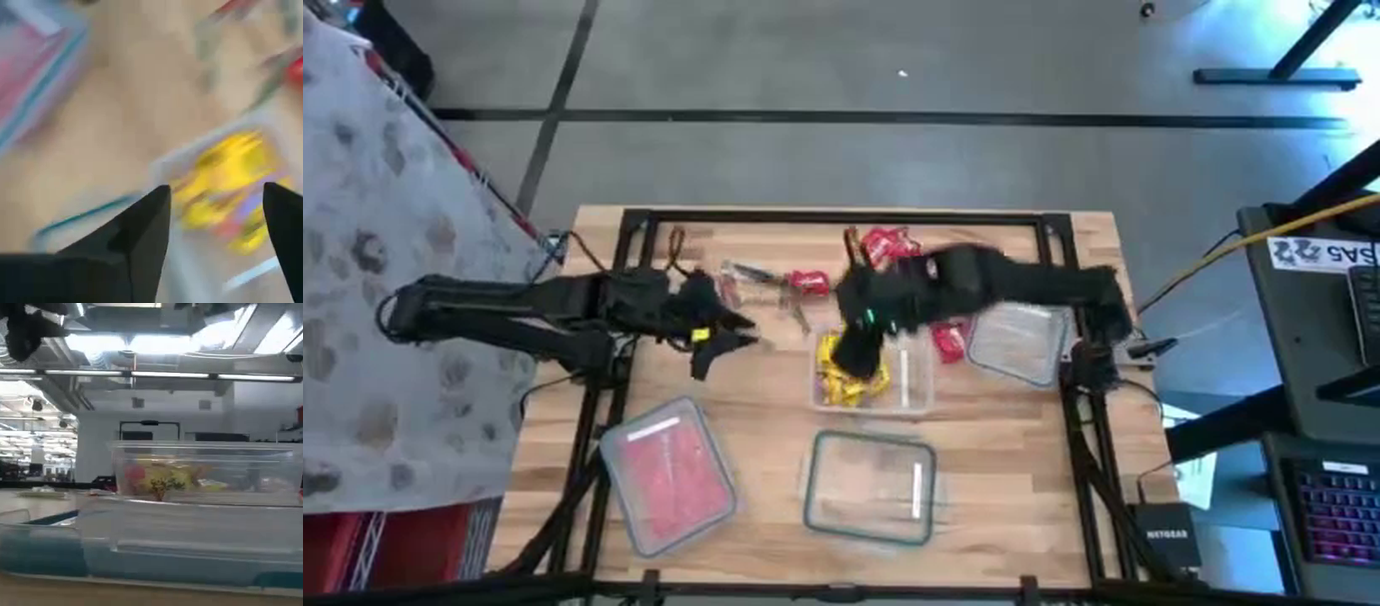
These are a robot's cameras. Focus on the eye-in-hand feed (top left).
Find the distance between the yellow candy at (220,168) and the camera.
Answer:
333 millimeters
Distance to the point at (100,37) exceeds distance to the point at (166,204) by how much?
Answer:
376 millimeters
What is the distance between the camera and the point at (115,102)?
Answer:
439 millimeters
distance camera the point at (191,155)
Answer:
398 millimeters
Given the point at (77,66) and the point at (259,157), return the one closer to the camera.
Answer:
the point at (259,157)
Tell me how far into the scene the point at (223,181) sits, measured from the camera.
Answer:
330 millimeters
What's the spatial distance between the yellow candy at (220,168) and the point at (77,66)?
Answer:
289 millimeters
